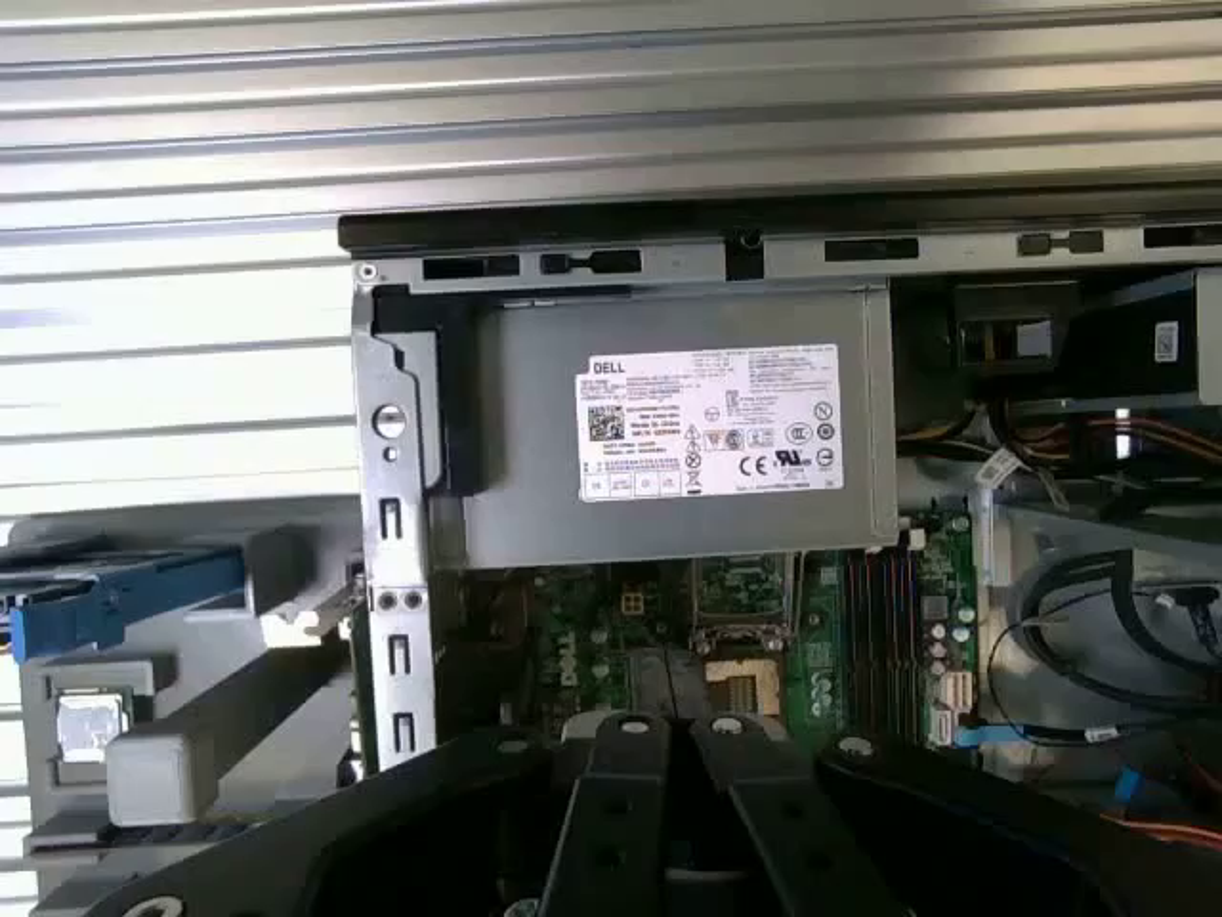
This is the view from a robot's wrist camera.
| the power supply near <667, 421>_width | 3 inches |
| distance from the green motherboard near <631, 631> to the power supply near <667, 421> | 7 inches |
| estimated depth of the green motherboard near <631, 631> | 15 inches |
| the power supply near <667, 421> major axis length | 5 inches |
| depth at the power supply near <667, 421> | 9 inches |
